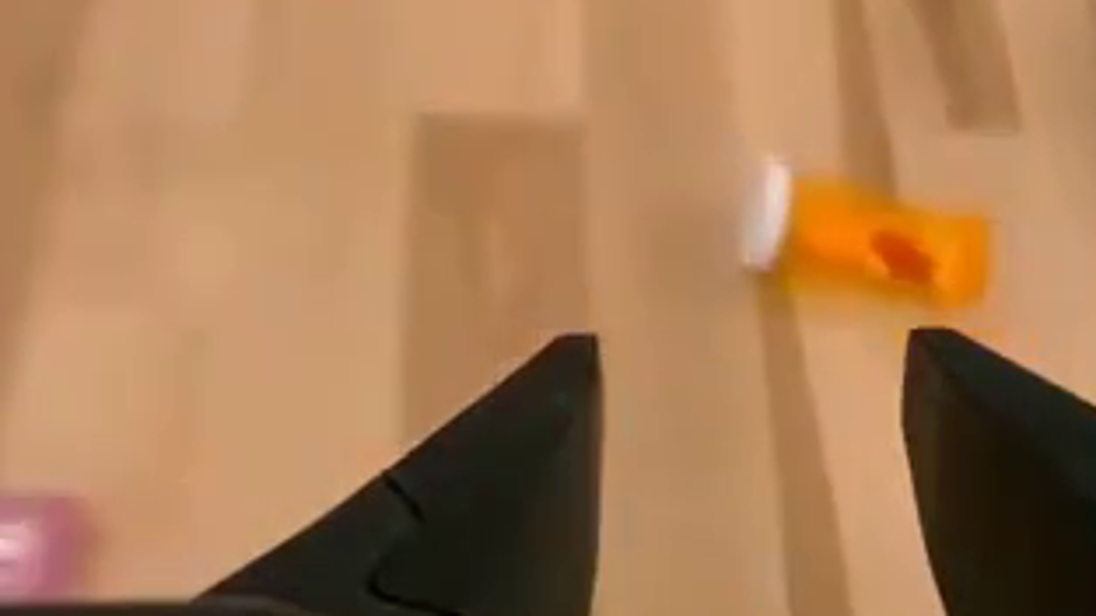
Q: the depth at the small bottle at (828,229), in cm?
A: Approximately 30.3cm
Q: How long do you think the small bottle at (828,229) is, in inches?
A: Approximately 2.7in
